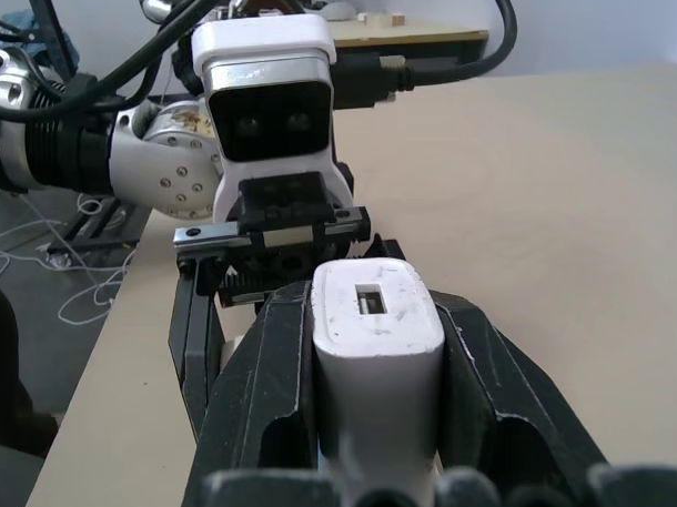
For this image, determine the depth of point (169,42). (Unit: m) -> 0.152 m or so.
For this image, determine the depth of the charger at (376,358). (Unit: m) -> 0.067 m or so.
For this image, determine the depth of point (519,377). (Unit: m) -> 0.063 m or so.
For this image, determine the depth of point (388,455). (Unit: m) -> 0.077 m or so.
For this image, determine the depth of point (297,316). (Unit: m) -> 0.076 m or so.
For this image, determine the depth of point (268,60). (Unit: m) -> 0.141 m or so.
